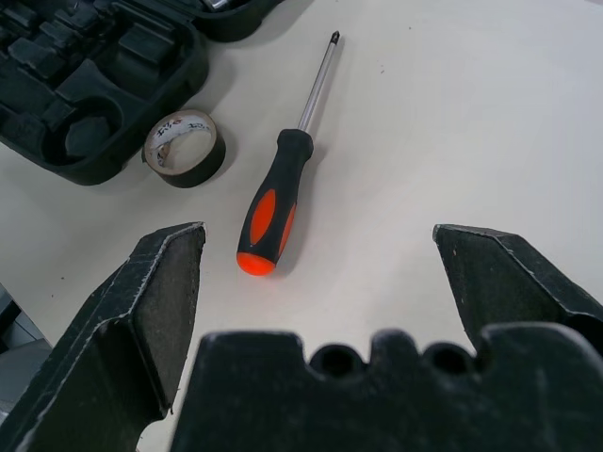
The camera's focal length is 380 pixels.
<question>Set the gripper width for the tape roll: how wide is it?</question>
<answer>Somewhere near 4.8 cm.</answer>
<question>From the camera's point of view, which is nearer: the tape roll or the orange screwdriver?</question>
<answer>The orange screwdriver sits closer.</answer>
